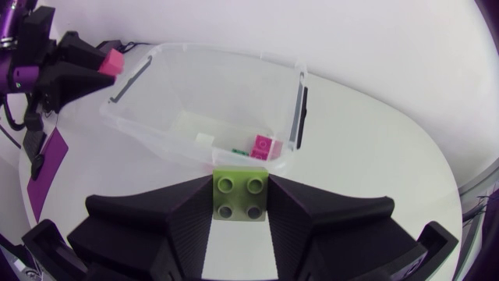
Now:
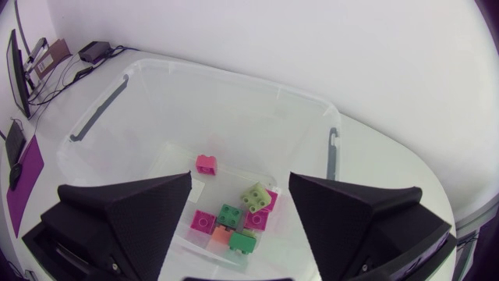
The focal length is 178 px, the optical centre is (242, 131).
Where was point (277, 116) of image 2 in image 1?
[264, 73]
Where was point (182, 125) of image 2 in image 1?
[194, 92]
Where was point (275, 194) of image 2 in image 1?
[272, 141]
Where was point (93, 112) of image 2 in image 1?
[127, 83]
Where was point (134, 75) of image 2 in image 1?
[157, 55]
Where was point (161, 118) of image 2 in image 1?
[178, 89]
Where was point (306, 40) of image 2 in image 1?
[291, 19]
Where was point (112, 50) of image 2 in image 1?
[124, 46]
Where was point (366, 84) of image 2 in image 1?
[348, 52]
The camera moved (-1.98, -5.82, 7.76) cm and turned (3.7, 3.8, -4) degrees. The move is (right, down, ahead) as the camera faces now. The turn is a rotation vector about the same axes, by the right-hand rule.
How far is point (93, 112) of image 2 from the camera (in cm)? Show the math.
In image 1: (127, 83)
Lens distortion: too large to triangulate
Depth ≈ 16.7 cm
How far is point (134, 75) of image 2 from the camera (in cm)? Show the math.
In image 1: (157, 55)
Lens distortion: too large to triangulate
Depth ≈ 21.3 cm
